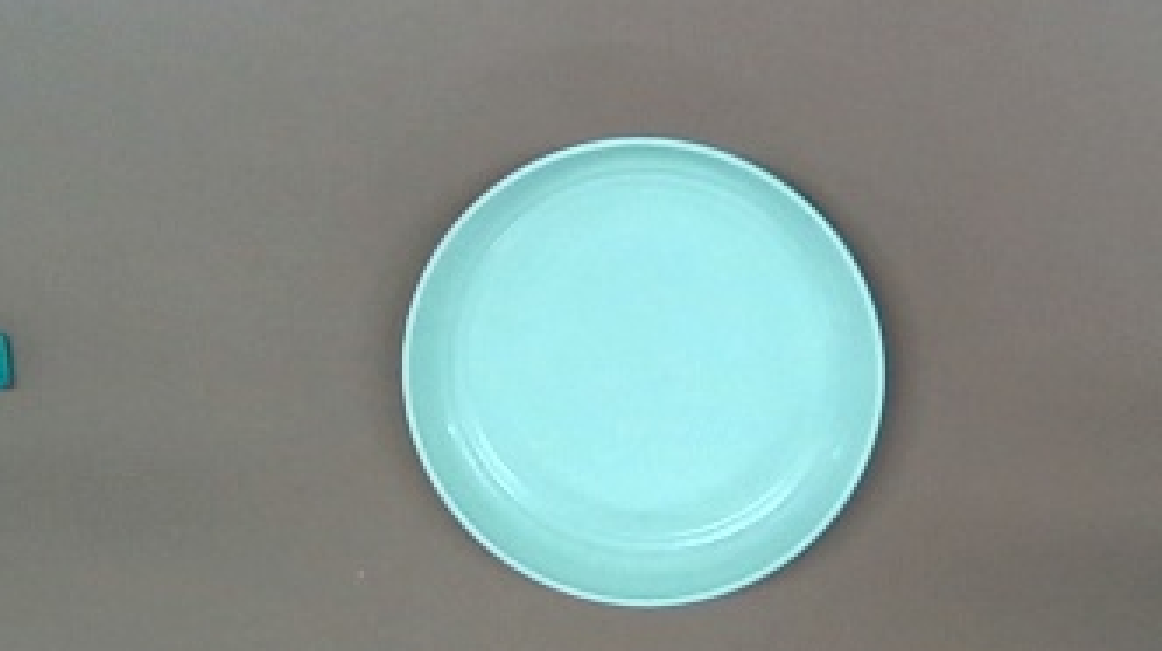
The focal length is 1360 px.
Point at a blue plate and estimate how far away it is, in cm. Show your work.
Location: (642, 334)
Endpoints: (404, 371), (883, 371)
Size in pixels = 883 - 404 = 479 px
Real size ~ 19.9 cm
Distance from the camera = focal length * real size / size in pixels = 1360 * 19.9 / 479 = 56.5 cm
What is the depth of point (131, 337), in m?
0.584
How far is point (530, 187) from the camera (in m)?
0.552
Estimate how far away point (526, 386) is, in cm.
58.0
